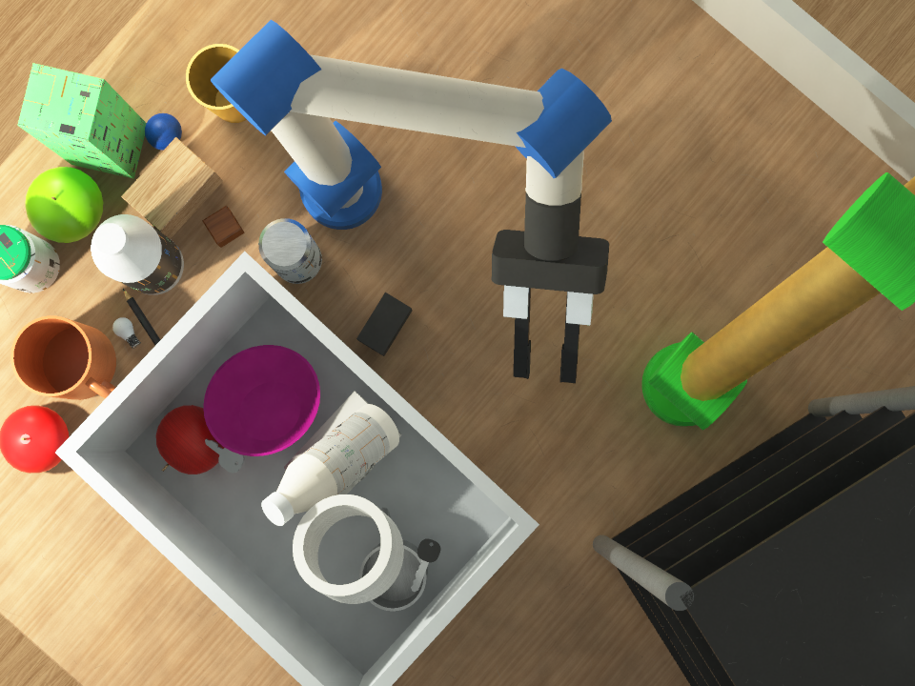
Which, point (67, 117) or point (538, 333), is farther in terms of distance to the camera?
point (538, 333)

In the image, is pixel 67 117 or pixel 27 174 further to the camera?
pixel 27 174

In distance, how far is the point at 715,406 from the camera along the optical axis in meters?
1.544

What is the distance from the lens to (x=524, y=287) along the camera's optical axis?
4.832 ft

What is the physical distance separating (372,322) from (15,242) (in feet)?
1.229

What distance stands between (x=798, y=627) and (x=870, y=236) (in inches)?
10.99

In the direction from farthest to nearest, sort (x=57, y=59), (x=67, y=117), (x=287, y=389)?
(x=57, y=59) → (x=287, y=389) → (x=67, y=117)

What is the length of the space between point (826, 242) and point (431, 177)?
658 mm

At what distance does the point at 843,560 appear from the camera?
3.561 ft

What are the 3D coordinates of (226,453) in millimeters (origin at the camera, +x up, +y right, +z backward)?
(-113, -238, -1595)

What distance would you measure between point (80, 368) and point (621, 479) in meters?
0.599

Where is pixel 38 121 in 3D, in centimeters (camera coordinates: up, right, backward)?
(21.3, -40.3, -148.7)

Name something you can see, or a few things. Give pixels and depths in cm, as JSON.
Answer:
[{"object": "block", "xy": [223, 227], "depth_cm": 166.1}]

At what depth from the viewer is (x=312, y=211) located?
1.658m

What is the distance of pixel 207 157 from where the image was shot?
169.7 cm

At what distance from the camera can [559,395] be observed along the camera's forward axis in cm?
167.9

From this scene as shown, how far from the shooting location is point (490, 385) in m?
1.680

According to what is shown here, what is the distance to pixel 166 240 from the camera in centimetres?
160.7
